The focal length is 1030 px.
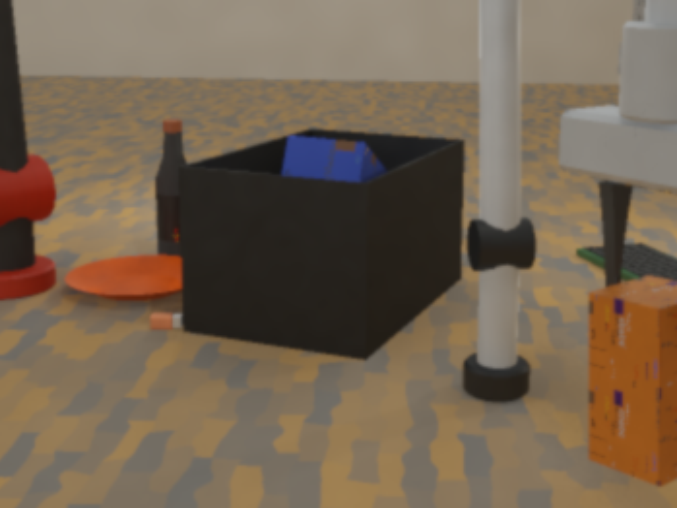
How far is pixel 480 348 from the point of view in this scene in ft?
3.764

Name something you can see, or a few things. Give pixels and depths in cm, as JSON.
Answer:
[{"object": "plate", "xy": [128, 278], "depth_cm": 159.0}, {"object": "box", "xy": [652, 381], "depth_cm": 70.9}, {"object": "bottle", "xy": [169, 190], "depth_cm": 164.2}]

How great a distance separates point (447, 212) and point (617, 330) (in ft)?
2.549

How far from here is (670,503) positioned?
3.012ft

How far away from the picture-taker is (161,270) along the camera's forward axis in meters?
1.617

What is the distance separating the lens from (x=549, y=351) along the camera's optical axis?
1.286 meters

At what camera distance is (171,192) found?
1642 millimetres

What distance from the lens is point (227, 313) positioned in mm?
1329

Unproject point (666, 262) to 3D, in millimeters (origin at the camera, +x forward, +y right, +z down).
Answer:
(1621, 525, 15)

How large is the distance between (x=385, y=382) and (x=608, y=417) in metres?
0.468

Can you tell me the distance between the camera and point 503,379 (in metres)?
1.125

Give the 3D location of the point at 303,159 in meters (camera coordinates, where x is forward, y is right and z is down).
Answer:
(1.291, -0.044, -0.119)

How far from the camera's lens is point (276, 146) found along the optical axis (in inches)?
60.27
